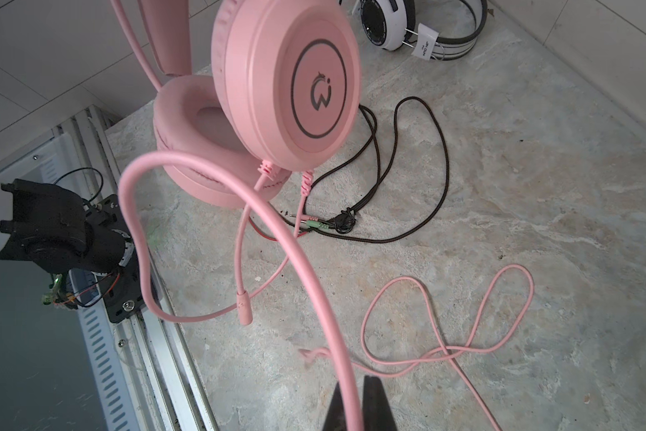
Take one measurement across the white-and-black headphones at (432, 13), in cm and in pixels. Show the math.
Real size: about 22.0 cm
Endpoints: (360, 13), (486, 13)
Apparent size = 486 - 360 = 126 px
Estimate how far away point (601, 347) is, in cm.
34.3
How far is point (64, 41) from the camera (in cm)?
46.9
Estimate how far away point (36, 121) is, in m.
0.53
